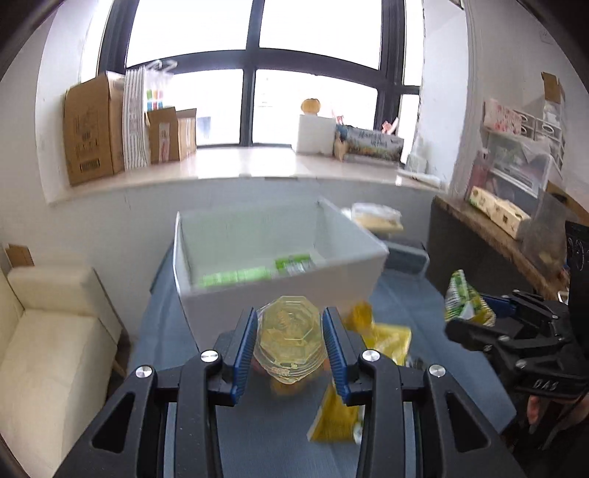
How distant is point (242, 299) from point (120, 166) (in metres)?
0.766

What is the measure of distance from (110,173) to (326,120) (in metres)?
0.860

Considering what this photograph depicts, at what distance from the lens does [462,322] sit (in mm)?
122

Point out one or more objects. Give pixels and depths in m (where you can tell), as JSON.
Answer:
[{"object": "pea bag", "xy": [464, 302], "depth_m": 0.133}, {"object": "white box", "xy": [265, 291], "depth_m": 0.249}, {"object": "cream sofa", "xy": [48, 338]}, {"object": "dark counter", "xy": [490, 250]}, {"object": "blue table", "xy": [258, 434], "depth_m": 0.194}, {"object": "clear yellowish jelly cup", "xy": [289, 342]}]

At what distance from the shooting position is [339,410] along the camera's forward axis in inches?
7.94

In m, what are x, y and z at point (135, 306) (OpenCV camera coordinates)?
(-0.588, 0.196, 0.697)

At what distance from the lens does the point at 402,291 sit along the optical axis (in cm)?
41.5

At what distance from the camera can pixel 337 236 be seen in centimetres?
42.6

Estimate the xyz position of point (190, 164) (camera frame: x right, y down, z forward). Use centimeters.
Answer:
(-32.6, -29.3, 64.5)

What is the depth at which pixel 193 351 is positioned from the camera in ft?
0.904

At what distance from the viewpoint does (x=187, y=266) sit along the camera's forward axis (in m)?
0.383

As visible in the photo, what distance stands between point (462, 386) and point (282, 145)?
1136mm

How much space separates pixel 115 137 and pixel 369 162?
3.335ft

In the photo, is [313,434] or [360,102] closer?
[313,434]

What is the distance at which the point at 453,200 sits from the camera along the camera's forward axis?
0.664 meters

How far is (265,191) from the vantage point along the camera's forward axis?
57.3cm

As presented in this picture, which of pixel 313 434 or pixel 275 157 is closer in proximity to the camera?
pixel 313 434

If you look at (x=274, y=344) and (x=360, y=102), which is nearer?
(x=274, y=344)
